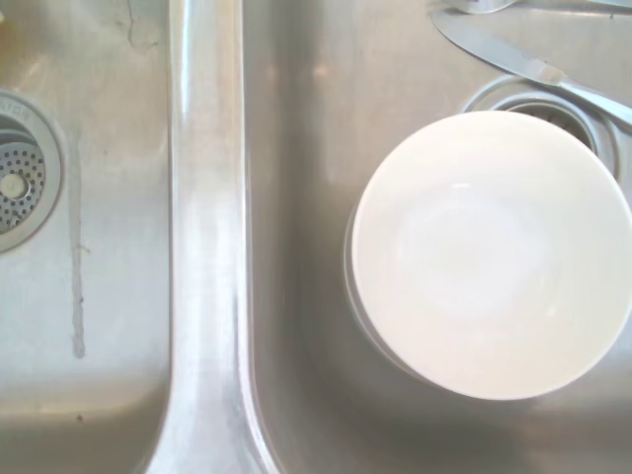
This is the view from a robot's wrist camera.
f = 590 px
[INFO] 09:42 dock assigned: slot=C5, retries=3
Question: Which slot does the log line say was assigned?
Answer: The assigned slot was C5.

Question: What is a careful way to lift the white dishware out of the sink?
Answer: Grip the rim firmly and lift slowly.

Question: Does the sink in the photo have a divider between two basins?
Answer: Yes, it does.

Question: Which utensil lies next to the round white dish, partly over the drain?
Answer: A knife lies next to the white dish, partly over the drain.

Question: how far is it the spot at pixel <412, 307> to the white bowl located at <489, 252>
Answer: 56 mm

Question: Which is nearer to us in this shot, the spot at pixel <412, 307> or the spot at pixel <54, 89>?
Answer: the spot at pixel <412, 307>

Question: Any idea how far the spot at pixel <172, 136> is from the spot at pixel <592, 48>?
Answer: 336 mm

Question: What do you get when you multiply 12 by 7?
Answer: Multiplying 12 by 7 gives 84.

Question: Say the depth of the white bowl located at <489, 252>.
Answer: 339 mm

